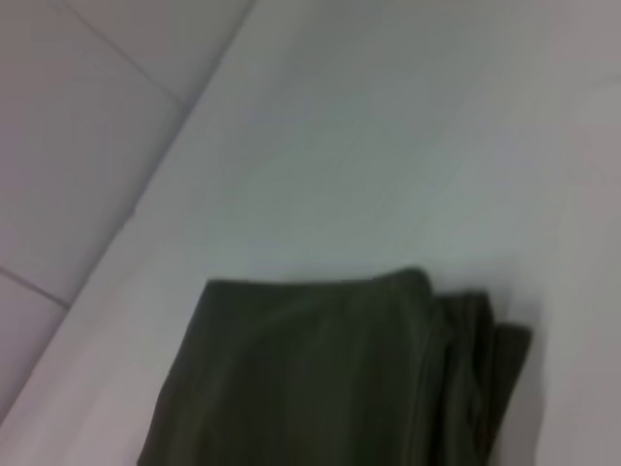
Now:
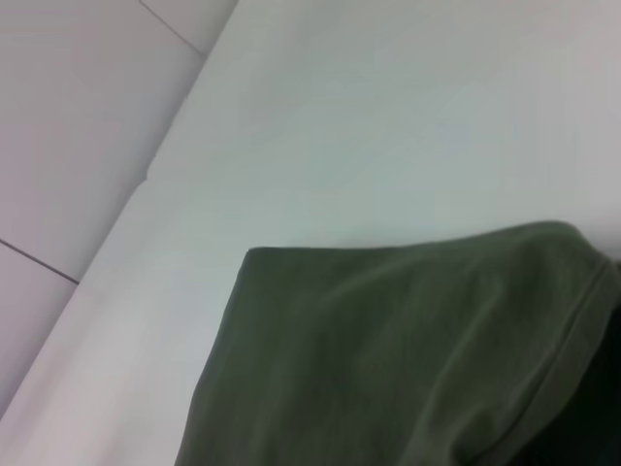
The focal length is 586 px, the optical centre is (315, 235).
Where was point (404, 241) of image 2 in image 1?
[329, 278]
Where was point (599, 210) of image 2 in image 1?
[455, 259]
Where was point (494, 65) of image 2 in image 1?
[405, 141]
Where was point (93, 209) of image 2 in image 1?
[85, 242]
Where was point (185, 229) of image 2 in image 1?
[165, 263]
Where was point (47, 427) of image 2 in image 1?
[39, 434]
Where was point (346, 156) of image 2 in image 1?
[296, 207]
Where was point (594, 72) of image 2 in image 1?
[467, 154]
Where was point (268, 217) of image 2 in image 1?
[232, 255]
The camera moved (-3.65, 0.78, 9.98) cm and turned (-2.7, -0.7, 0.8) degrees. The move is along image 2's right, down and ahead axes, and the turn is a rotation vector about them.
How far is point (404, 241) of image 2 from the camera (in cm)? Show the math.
Match in image 1: (329, 278)
Lens distortion: small
Corrected for the turn = (329, 278) rotated by (2.7, 0.7, -0.8) degrees = (337, 250)
Parallax in x = 337 - 404 = -67 px
Pixels from centre = 337 - 315 = 22 px
Depth = (focal length × move right - pixels from centre × move ahead) / parallax = (586 × (-3.65) - 22 × 9.98) / (-67) = (-2138.9 - 219.56) / (-67) = -2358.46 / (-67) = 35.2 cm
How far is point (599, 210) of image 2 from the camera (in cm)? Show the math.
Match in image 1: (455, 259)
Lens distortion: small
Corrected for the turn = (455, 259) rotated by (2.7, 0.7, -0.8) degrees = (463, 229)
Parallax in x = 463 - 599 = -136 px
Pixels from centre = 463 - 315 = 148 px
Depth = (focal length × move right - pixels from centre × move ahead) / parallax = (586 × (-3.65) - 148 × 9.98) / (-136) = (-2138.9 - 1477.04) / (-136) = -3615.94 / (-136) = 26.6 cm
